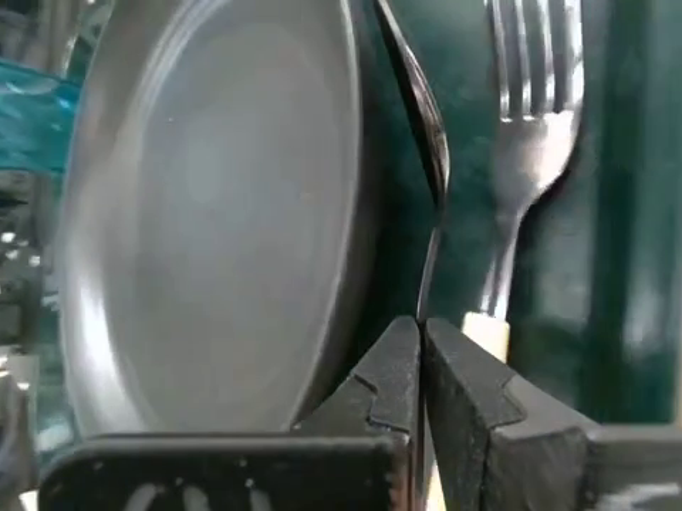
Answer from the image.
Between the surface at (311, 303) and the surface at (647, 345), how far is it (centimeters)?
About 10.5 cm.
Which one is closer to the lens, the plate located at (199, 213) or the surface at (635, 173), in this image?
The surface at (635, 173) is closest.
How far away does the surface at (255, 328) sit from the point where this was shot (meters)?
Depth: 0.188 m.
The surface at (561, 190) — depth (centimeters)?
10.7 cm from the camera.
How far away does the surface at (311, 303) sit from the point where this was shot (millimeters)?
165 mm from the camera.
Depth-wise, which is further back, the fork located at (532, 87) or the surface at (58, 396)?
I think the surface at (58, 396).
